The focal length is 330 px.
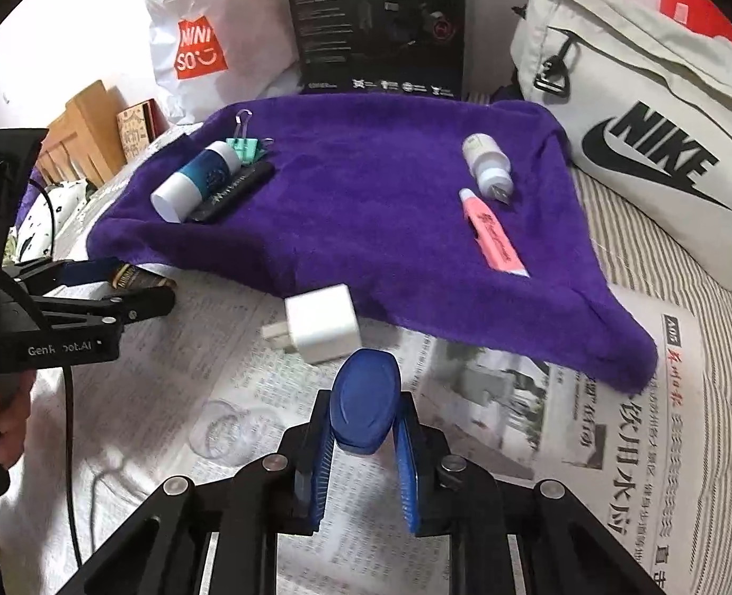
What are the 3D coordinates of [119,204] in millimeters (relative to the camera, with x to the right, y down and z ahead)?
(-205, -82, 208)

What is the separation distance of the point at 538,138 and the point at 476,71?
0.228 metres

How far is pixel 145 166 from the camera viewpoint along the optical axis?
0.233 metres

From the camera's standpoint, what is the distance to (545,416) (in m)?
0.126

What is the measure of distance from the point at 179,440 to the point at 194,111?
0.441m

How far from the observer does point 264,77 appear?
34.4cm

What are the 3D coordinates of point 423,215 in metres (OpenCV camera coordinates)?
(0.037, -0.053, 0.203)

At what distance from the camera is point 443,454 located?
0.079 metres

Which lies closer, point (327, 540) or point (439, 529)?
point (439, 529)

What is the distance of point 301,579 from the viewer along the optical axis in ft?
0.296

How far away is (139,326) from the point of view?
0.178 m

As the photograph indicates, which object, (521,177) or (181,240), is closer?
(181,240)

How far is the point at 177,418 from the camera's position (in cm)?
13.8

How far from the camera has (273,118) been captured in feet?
0.980

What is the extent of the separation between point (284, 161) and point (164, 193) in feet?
0.350

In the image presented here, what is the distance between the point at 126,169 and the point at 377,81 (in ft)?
1.190

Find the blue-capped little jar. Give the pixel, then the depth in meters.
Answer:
(364, 405), 0.099 meters

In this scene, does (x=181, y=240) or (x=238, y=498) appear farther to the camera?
(x=181, y=240)
